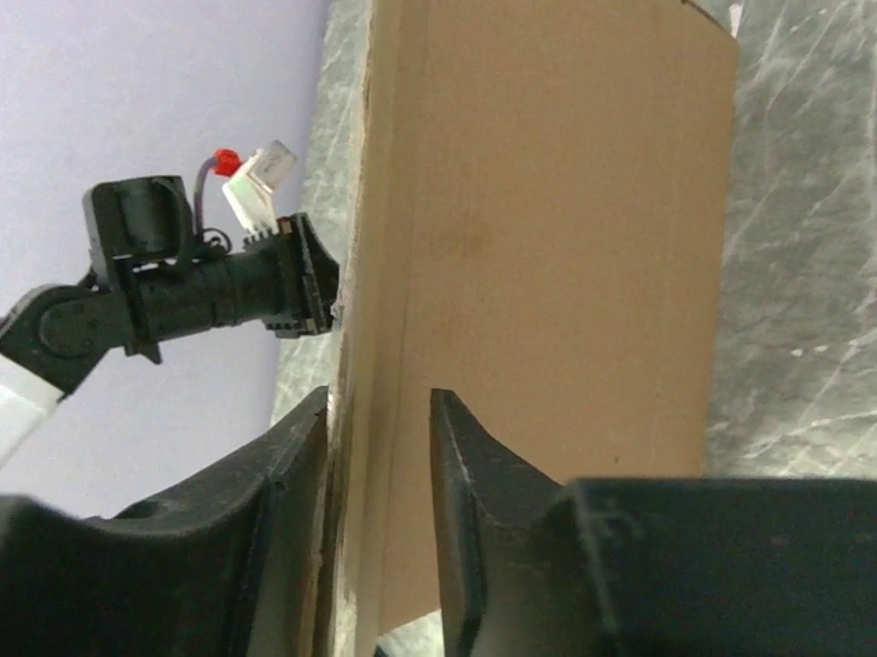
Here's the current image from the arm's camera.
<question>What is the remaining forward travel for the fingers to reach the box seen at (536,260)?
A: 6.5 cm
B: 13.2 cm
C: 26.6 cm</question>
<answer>A: 6.5 cm</answer>
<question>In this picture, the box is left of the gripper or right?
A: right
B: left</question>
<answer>A: right</answer>
